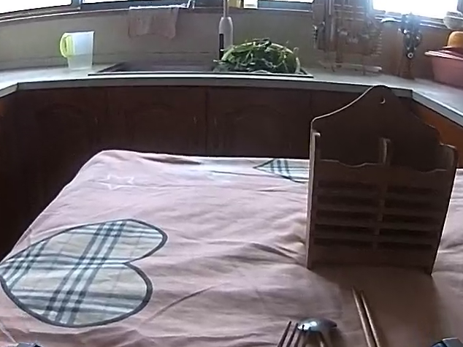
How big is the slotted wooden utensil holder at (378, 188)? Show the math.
True span ≈ 19.2 cm
Opposite edges: (377, 268), (386, 87)
Span in the image = √((386 - 377)² + (268 - 87)²) = 181 px
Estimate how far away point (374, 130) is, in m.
0.459
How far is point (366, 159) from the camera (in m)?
0.466
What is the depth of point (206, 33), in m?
1.885
